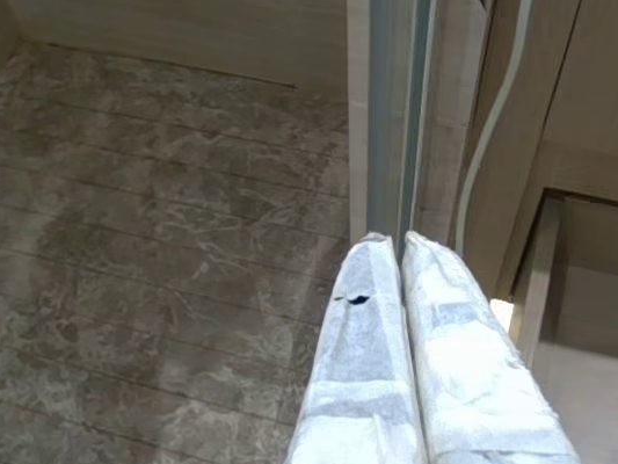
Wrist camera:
Question: How far away from the viewer does point 441,72 sit? Use m. Tell me briefly.
Answer: Somewhere near 0.538 metres.

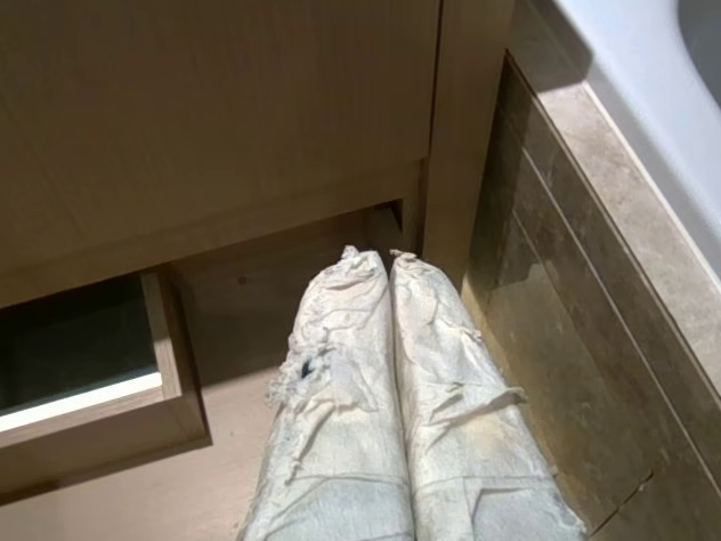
Question: How far away from the viewer does point 152,269 sit? Use m. Tell me briefly.
Answer: Somewhere near 0.754 metres.

